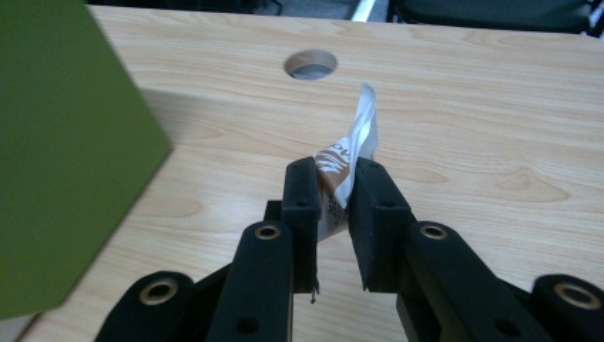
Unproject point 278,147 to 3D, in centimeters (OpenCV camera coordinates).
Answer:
(-1.7, -1.7, 22.6)

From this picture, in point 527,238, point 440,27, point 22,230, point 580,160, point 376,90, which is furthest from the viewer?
point 440,27

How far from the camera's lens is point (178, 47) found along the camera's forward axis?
329mm

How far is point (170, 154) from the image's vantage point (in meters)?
0.23

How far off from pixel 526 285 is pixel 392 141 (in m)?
0.11

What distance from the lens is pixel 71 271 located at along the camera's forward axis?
16.8 cm

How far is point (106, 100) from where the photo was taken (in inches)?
6.73

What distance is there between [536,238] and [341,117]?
0.14 m

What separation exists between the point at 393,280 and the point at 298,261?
2.6 centimetres

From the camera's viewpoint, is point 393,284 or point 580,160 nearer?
point 393,284

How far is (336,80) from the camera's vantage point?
268 millimetres

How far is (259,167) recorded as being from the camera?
0.706 ft

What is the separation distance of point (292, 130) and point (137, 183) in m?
0.11

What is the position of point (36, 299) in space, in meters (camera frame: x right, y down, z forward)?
(-0.132, 0.064, 0.153)

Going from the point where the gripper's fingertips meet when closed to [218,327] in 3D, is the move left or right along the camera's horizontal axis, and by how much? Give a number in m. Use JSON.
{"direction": "left", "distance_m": 0.022}

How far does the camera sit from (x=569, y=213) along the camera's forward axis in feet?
0.57

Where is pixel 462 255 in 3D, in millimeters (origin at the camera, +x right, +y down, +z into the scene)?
(33, 17, 63)

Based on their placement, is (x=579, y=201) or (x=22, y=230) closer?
(x=22, y=230)

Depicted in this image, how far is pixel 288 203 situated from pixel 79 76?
0.471ft

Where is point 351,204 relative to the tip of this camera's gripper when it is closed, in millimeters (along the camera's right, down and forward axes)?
(8, 5, -8)

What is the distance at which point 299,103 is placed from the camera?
254 millimetres

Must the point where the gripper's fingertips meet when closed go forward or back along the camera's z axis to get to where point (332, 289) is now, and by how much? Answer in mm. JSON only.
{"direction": "forward", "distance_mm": 47}

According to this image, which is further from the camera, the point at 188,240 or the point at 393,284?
the point at 188,240

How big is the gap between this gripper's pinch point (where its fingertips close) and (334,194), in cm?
1.2

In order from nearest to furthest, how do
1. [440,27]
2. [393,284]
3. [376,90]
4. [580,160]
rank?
[393,284]
[580,160]
[376,90]
[440,27]

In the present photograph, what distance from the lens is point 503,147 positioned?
0.21m
